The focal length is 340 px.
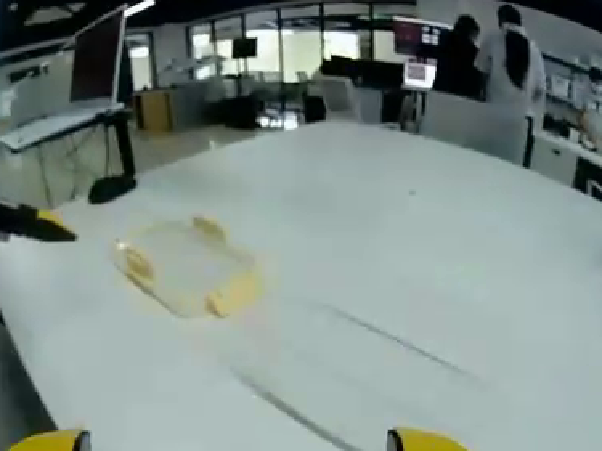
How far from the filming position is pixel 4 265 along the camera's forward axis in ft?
1.117

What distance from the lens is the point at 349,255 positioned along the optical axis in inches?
15.49

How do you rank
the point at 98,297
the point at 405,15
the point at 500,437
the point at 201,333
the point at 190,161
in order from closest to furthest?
1. the point at 500,437
2. the point at 201,333
3. the point at 98,297
4. the point at 190,161
5. the point at 405,15

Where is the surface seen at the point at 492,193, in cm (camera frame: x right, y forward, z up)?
(42.0, 65.9, 8.2)

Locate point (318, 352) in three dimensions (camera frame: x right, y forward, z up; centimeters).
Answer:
(1.6, 25.8, -10.0)

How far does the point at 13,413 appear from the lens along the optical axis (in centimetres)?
16.5

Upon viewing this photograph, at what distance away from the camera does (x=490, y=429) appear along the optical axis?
0.192 metres

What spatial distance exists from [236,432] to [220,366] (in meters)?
0.060

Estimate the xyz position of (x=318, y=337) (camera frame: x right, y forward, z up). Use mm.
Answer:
(17, 273, -93)

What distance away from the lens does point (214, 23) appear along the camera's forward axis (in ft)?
16.272

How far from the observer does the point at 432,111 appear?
4.535 ft

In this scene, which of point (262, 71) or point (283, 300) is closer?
point (283, 300)

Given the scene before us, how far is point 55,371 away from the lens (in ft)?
0.679

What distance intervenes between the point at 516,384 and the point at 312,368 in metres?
0.184

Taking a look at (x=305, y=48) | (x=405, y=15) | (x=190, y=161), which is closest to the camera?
(x=190, y=161)

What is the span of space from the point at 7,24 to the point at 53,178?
17.327ft

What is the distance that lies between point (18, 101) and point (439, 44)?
548.5 cm

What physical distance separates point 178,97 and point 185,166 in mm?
4212

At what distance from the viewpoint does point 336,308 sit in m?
0.308

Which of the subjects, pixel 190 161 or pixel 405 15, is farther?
pixel 405 15

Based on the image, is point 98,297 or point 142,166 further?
point 142,166

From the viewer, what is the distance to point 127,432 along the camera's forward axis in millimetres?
174

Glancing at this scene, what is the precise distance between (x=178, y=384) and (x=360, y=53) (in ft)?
16.856
